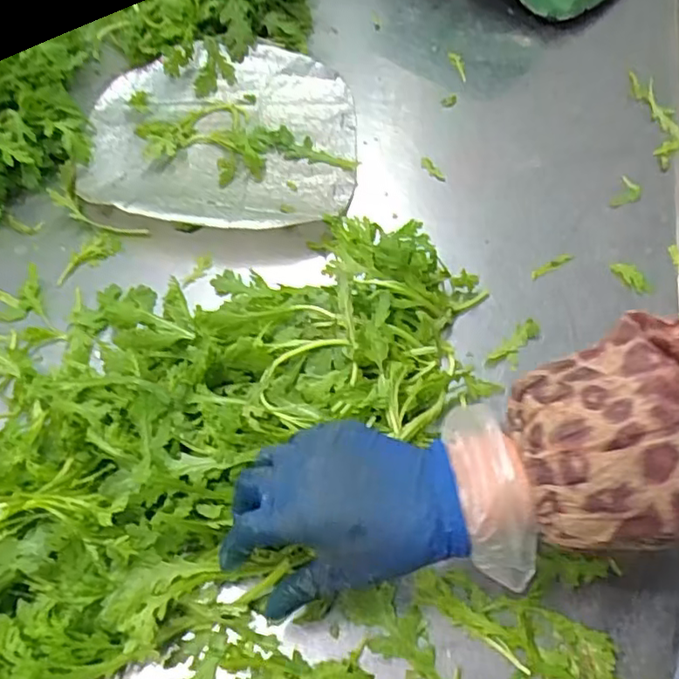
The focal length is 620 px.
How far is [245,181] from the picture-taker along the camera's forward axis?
0.563m

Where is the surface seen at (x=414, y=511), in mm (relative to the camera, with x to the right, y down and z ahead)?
(37, 84, 304)

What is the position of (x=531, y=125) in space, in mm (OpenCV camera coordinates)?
(197, -220, 639)

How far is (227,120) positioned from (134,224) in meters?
0.151

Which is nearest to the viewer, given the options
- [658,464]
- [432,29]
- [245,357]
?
[658,464]

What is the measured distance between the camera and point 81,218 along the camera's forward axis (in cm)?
52.7

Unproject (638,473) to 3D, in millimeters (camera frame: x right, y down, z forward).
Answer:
(138, 62, 288)

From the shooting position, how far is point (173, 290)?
1.540 feet

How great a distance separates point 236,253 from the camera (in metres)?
0.536

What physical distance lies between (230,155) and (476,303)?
26.3cm

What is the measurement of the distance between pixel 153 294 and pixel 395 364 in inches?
8.07

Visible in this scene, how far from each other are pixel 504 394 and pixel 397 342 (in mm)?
89

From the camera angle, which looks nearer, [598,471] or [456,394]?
[598,471]

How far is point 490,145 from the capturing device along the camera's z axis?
2.010ft

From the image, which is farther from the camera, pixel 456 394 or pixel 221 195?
pixel 221 195

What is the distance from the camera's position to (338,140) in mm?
604

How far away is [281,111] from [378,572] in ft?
1.534

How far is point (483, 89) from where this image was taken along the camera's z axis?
2.391ft

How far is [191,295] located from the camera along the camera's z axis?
50.2 cm

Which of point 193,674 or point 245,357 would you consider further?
point 245,357

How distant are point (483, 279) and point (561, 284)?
69mm

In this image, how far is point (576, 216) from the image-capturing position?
0.557m

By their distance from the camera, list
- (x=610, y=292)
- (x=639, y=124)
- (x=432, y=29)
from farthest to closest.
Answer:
(x=432, y=29) → (x=639, y=124) → (x=610, y=292)
